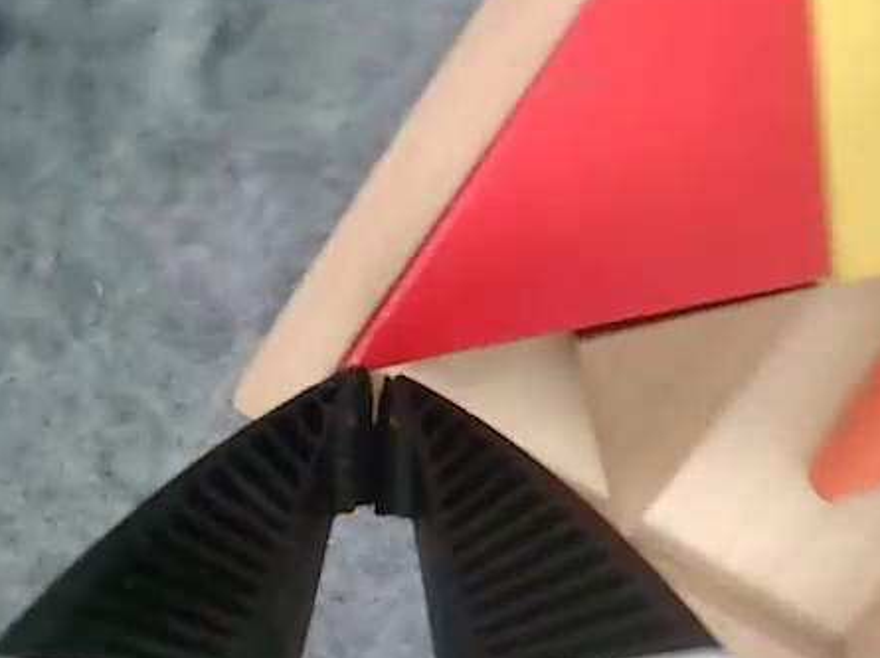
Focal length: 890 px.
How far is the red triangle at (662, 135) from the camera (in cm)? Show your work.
Real span ≈ 4.5 cm
Edges: (551, 60), (826, 246)
Span in pixels = sqrt((826 - 551)^2 + (246 - 60)^2) = 332 px
Depth = focal length * real span / span in pixels = 890 * 4.5 / 332 = 12.1 cm
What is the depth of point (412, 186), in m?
0.118
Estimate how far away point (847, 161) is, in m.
0.117
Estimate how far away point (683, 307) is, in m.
0.123
